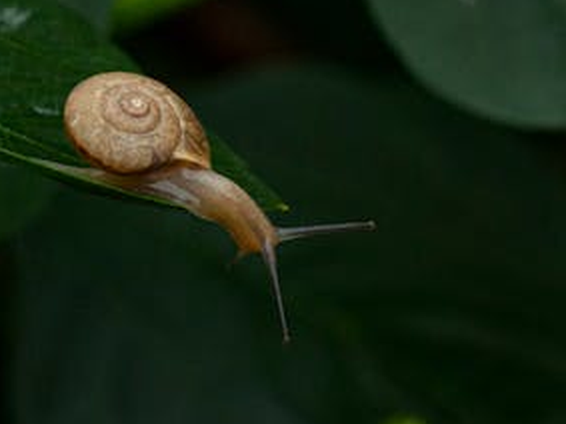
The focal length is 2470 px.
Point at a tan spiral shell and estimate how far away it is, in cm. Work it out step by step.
Pixel: (133, 125)
Endpoints: (65, 105), (209, 147)
Size in pixels = √((209 − 65)² + (147 − 105)²) = 150 px
True size ≈ 1.5 cm
Distance = focal length × true size / size in pixels = 2470 × 1.5 / 150 = 24.7 cm
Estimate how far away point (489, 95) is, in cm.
33.3
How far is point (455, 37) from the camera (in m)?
0.342
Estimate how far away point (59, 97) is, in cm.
24.9
